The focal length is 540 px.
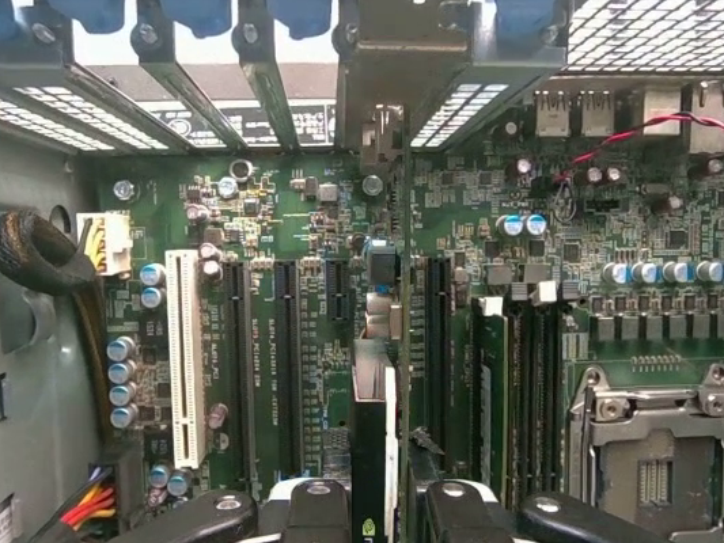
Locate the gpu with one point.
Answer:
(372, 424)

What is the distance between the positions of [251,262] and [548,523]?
154mm

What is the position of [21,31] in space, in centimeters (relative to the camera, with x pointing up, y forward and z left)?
(4.7, 10.4, 6.7)

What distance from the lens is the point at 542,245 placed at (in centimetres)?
22.4

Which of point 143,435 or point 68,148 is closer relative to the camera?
point 68,148

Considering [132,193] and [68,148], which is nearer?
[68,148]

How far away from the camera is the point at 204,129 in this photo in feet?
0.578

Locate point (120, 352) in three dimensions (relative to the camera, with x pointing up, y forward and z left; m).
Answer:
(-0.032, 0.210, 0.097)

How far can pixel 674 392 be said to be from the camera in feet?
0.747

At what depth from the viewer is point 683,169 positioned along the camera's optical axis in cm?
22.5

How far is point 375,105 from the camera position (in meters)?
0.145

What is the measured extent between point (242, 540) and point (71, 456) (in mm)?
139

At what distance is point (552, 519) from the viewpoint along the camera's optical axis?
95mm

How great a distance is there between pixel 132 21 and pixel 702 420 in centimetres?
25.4

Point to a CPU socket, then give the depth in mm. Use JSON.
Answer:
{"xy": [651, 458], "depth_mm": 230}

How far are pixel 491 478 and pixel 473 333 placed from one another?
5.8 centimetres

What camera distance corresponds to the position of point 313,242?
8.61 inches

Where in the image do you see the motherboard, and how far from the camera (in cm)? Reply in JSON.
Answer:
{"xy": [284, 315], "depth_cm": 21.7}

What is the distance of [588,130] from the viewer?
20.8 centimetres

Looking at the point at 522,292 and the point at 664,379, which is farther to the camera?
the point at 664,379
